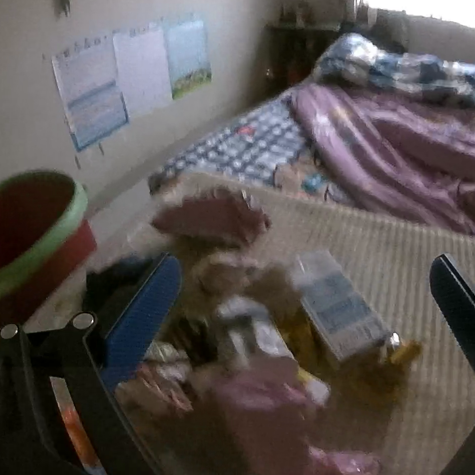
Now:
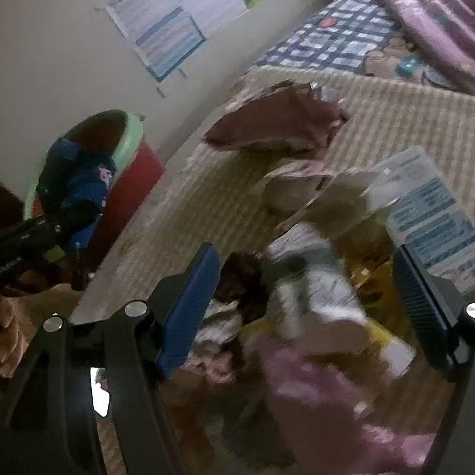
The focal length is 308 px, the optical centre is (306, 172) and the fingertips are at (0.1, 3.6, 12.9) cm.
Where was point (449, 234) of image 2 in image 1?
[349, 309]
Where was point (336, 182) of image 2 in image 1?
[262, 270]
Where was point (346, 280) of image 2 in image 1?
[279, 332]
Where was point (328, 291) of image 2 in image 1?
[268, 337]
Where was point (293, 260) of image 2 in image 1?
[238, 316]
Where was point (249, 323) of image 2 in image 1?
[198, 368]
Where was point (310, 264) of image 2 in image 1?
[253, 317]
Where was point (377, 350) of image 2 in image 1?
[302, 386]
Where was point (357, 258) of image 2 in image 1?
[278, 323]
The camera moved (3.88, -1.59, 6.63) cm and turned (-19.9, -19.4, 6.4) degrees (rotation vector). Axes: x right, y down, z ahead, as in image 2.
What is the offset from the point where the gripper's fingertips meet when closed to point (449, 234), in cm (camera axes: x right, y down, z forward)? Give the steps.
Match in image 1: (349, 309)
Lens distortion: too large to triangulate
Depth ~ 16.7 cm
Right of the camera ~ 8.6 cm
Down from the camera ~ 3.7 cm
From the fingertips = (right, down, depth) - fingertips = (8.6, 3.7, 16.7) - (0.1, 3.6, 12.9) = (8.5, 0.1, 3.8) cm
Between the fingers? no
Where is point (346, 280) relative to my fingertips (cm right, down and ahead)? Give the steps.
Match in image 1: (279, 332)
Lens distortion: too large to triangulate
Depth ~ 13.7 cm
Right of the camera ~ 1.9 cm
Down from the camera ~ 5.1 cm
From the fingertips = (right, down, depth) - fingertips = (1.9, 5.1, 13.7) - (0.1, 3.6, 12.9) = (1.8, 1.5, 0.8) cm
Between the fingers? maybe
